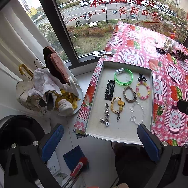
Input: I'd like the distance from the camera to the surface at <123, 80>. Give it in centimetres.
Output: 34.3 cm
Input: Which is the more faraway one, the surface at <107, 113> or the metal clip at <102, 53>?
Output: The metal clip at <102, 53>
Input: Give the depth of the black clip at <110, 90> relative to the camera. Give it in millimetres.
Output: 331 mm
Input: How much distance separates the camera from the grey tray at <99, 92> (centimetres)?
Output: 34.3 cm
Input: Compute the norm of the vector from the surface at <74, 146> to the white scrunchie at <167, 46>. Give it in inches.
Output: 46.1 in
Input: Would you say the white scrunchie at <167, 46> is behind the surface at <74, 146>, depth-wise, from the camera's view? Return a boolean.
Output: False
